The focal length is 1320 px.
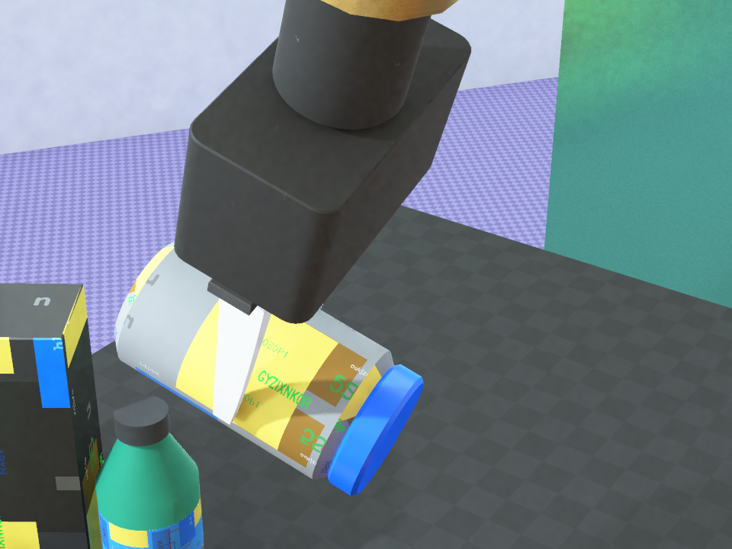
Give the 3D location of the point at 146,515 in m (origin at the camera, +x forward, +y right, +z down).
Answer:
(0.724, -0.120, 0.132)

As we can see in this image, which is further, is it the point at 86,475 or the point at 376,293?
the point at 376,293

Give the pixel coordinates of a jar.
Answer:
(294, 383)

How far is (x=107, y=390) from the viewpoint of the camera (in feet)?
3.300

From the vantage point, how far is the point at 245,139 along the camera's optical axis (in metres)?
0.432

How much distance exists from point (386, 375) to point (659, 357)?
53.3 centimetres

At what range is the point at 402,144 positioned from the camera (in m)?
0.455

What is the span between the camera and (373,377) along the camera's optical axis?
0.563m

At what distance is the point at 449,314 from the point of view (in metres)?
1.107

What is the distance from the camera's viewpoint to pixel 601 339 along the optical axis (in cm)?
107.4

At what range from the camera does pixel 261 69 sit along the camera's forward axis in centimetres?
45.3

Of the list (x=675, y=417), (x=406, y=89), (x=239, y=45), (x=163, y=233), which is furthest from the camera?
(x=239, y=45)

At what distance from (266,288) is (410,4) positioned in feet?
0.399

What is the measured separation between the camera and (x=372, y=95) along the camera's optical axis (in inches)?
16.89

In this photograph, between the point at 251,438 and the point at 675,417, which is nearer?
the point at 251,438

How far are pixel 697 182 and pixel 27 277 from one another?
5.129 feet

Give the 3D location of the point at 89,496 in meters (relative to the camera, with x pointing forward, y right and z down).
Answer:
(0.757, -0.158, 0.127)

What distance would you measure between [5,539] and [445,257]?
0.549 meters
